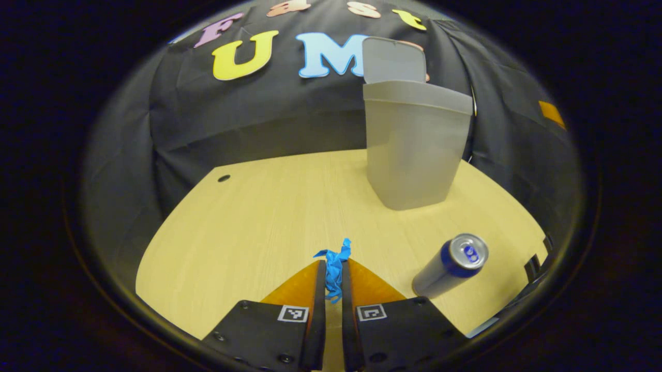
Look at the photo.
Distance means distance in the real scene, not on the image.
(1) The spot at pixel (x=360, y=310) to the spot at pixel (x=415, y=247), how far? Tell me briefly.
Solution: Approximately 26.4cm.
(2) Given the spot at pixel (x=305, y=186) and the spot at pixel (x=334, y=263), return the one farther from the camera. Tell me briefly.
Solution: The spot at pixel (x=305, y=186), it's more distant.
(3) How far are the spot at pixel (x=451, y=165) and the spot at pixel (x=332, y=120) from each other? Tell me briefly.
Solution: That's roughly 55.2cm.
(4) Could you estimate how far the spot at pixel (x=451, y=165) is from the camera? Tell me briefly.
Solution: The depth is 32.0cm.
